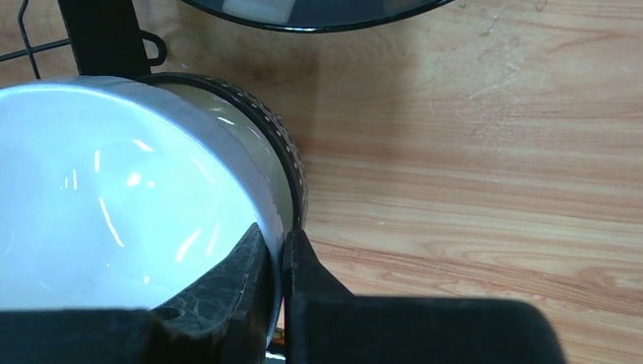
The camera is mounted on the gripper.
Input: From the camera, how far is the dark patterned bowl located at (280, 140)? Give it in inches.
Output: approx. 6.7 in
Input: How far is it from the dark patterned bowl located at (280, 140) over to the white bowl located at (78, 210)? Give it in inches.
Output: approx. 3.3 in
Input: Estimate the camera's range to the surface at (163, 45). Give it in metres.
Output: approx. 0.224 m
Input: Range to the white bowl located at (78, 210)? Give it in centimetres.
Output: approx. 16.2 cm
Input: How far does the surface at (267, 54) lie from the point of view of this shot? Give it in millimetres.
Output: approx. 216 mm
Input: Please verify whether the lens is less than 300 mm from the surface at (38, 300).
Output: yes
